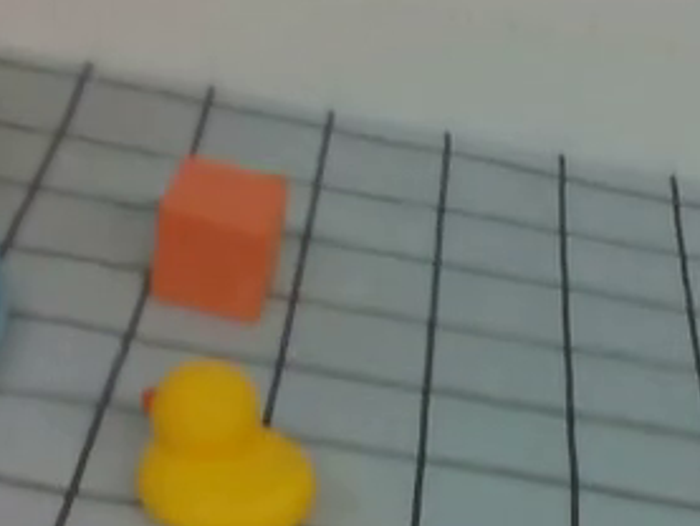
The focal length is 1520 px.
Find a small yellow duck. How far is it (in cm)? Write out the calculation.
Location: (221, 479)
Edge pixels: (150, 512), (263, 427)
Span in pixels = sqrt((263 - 150)^2 + (512 - 427)^2) = 141 px
True span: about 3.5 cm
Depth = focal length * true span / span in pixels = 1520 * 3.5 / 141 = 37.7 cm
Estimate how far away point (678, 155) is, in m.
0.577
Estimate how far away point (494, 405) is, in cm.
45.4
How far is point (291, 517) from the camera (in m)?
0.386
